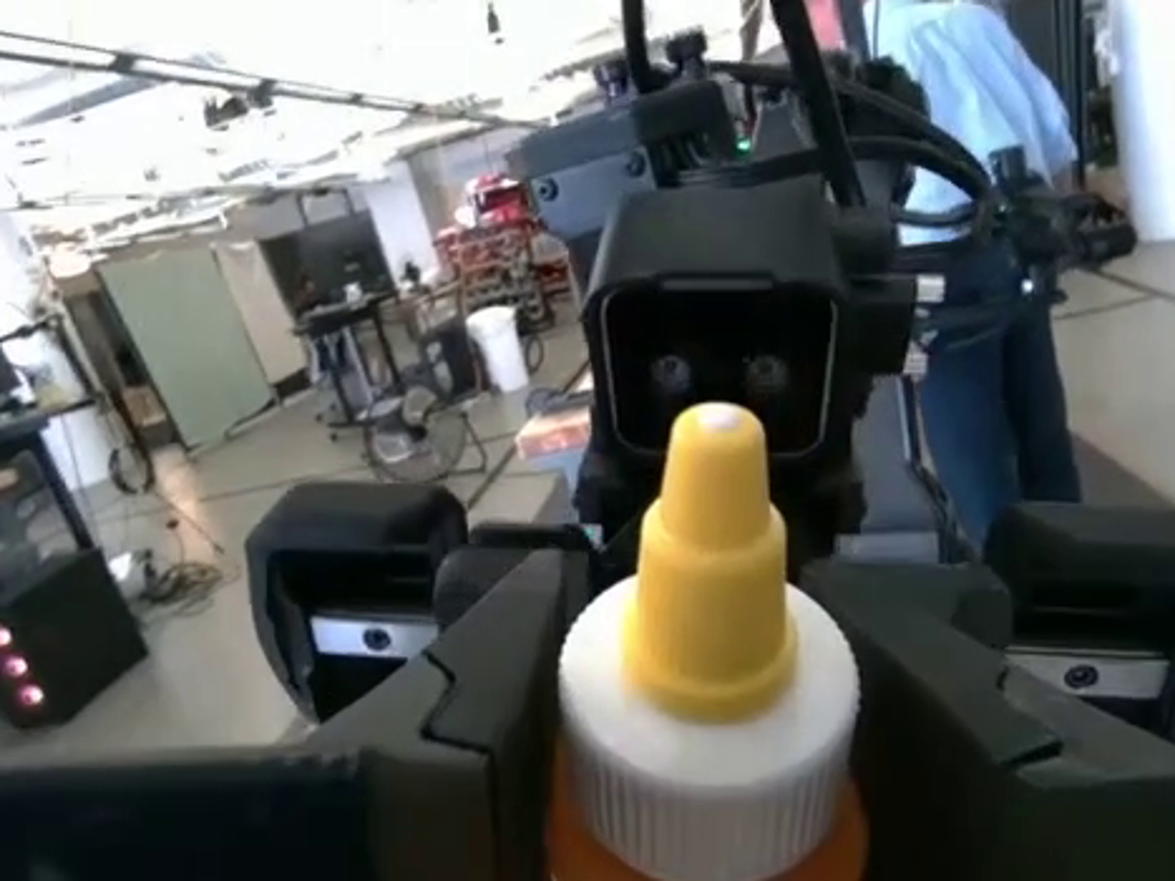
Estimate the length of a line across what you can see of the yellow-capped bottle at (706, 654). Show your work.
Physical span ≈ 2.8 cm
Edge pixels: (562, 654), (851, 654)
Apparent span = 851 − 562 = 289 px
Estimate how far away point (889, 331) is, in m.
0.154
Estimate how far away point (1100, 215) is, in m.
1.319
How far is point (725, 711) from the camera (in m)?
0.069
